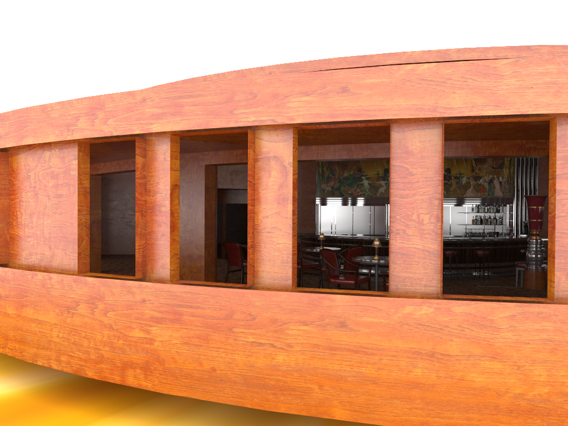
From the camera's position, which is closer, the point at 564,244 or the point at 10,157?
the point at 564,244

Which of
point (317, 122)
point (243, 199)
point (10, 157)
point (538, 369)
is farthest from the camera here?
point (243, 199)

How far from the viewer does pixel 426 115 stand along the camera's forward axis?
13.0ft

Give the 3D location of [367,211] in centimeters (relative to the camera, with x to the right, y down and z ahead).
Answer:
(275, -27, 1622)

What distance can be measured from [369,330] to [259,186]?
5.38ft

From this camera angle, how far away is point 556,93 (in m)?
3.76

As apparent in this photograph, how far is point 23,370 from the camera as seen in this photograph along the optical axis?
6789 millimetres

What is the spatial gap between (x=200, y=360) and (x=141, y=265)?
3.84ft

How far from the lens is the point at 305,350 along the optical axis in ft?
13.9

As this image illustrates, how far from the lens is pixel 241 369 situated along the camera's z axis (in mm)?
4450

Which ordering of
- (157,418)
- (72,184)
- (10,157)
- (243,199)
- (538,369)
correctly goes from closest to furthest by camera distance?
(538,369) < (157,418) < (72,184) < (10,157) < (243,199)

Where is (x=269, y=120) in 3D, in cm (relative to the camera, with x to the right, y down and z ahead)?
(-13, -87, 432)

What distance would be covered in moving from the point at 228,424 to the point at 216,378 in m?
0.85

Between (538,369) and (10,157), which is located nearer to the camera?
(538,369)

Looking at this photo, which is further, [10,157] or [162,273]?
[10,157]

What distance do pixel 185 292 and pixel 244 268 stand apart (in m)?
6.82

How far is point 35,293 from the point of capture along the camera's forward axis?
565cm

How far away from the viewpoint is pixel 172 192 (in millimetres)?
4811

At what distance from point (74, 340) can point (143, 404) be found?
1078 millimetres

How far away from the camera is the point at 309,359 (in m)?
4.24

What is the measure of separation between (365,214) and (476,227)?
3.58 m

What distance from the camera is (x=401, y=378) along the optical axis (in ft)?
13.2

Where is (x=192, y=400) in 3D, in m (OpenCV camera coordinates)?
(-1.07, 2.11, 5.74)
